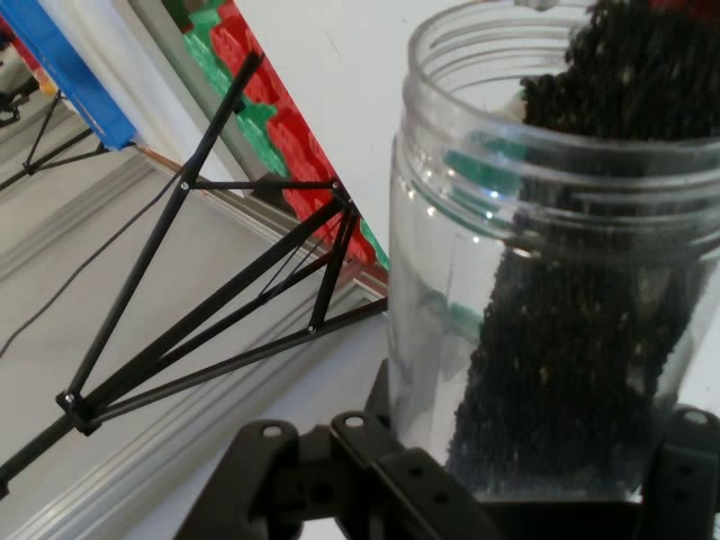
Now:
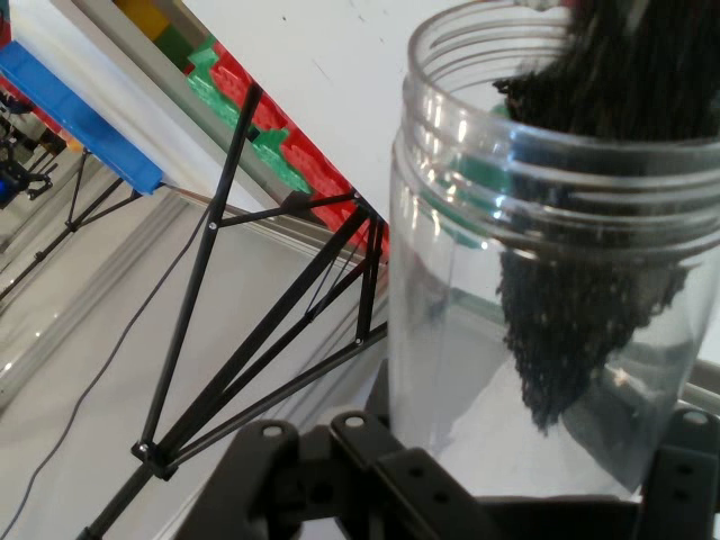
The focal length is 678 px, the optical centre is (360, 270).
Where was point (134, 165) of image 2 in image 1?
[107, 118]
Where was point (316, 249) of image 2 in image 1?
[279, 235]
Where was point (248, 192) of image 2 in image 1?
[223, 165]
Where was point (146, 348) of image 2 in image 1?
[84, 305]
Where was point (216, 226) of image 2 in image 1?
[188, 187]
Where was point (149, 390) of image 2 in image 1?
[79, 348]
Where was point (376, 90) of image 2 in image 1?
[385, 75]
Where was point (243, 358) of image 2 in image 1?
[190, 326]
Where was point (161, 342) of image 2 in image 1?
[101, 302]
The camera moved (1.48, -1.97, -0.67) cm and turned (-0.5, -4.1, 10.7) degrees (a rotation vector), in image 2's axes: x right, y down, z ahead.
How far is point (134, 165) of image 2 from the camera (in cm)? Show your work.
Match in image 1: (107, 118)
Lens distortion: small
With the camera's turn undone = (107, 118) rotated by (0.5, 4.1, -10.7) degrees = (137, 160)
Parallax in y = 160 − 165 = -5 px, too small to triangulate
Depth by eye ≈ 215.9 cm
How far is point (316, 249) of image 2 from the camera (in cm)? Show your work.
Match in image 1: (279, 235)
Lens distortion: small
With the camera's turn undone = (279, 235) rotated by (0.5, 4.1, -10.7) degrees = (322, 240)
Parallax in y = 240 − 249 = -9 px, too small to triangulate
Depth by eye ≈ 157.4 cm
